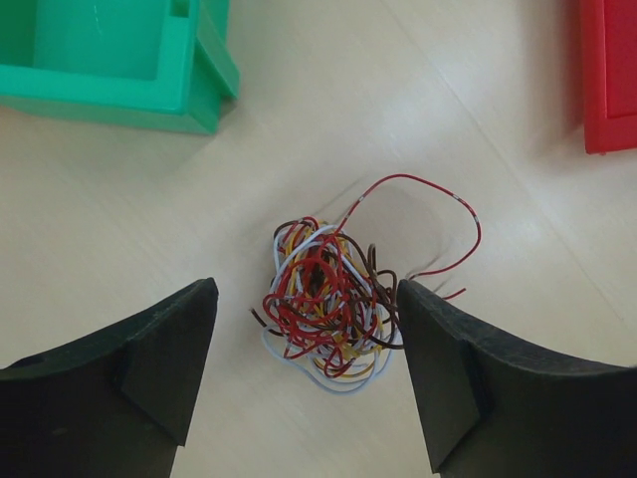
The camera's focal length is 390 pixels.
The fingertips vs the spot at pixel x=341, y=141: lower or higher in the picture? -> lower
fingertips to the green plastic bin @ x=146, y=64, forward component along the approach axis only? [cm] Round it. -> 12 centimetres
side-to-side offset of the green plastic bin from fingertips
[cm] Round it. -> left 9 centimetres
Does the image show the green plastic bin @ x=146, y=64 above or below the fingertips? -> above
